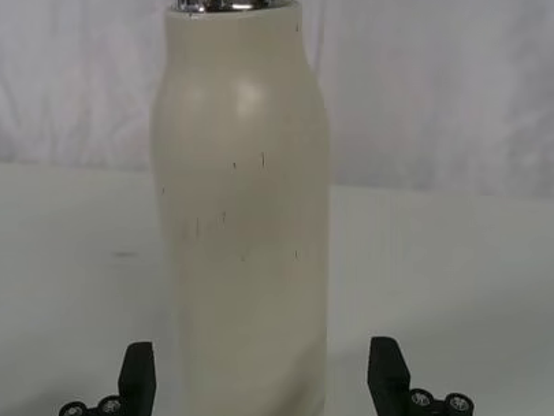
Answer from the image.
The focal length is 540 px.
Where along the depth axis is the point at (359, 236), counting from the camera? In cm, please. 46 centimeters
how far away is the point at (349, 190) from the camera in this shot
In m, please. 0.55 meters
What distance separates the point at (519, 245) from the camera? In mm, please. 441 millimeters
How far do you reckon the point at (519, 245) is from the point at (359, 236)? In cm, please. 13 centimeters
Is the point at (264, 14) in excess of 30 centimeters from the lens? No
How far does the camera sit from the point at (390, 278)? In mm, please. 403 millimeters
